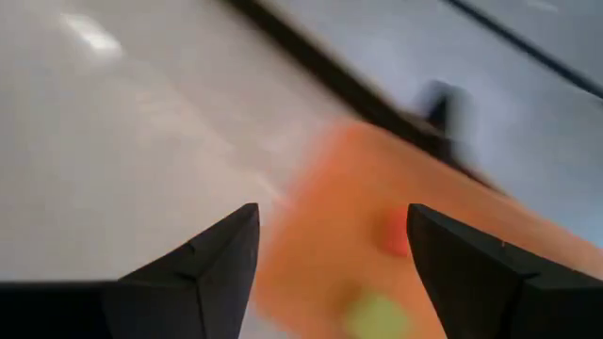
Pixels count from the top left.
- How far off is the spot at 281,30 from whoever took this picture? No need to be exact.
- Somewhere near 13 inches.
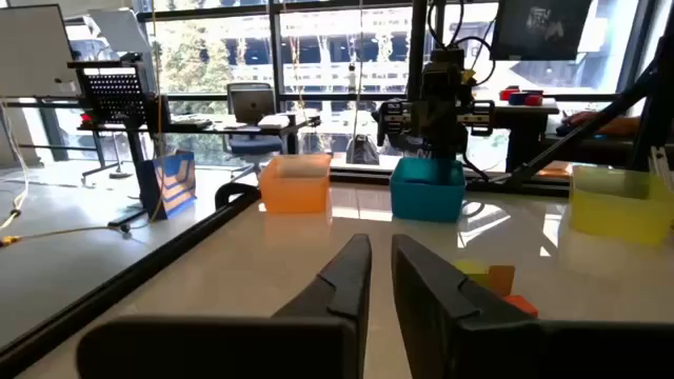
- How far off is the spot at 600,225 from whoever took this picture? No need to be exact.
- Somewhere near 20 inches.
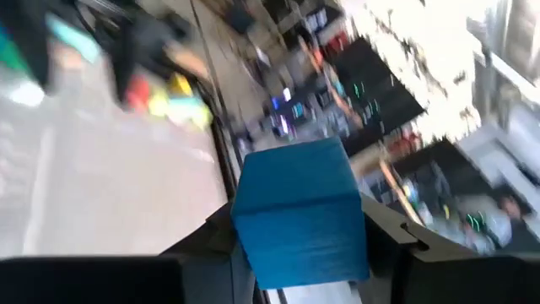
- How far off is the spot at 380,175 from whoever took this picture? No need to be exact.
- Somewhere near 132 inches.
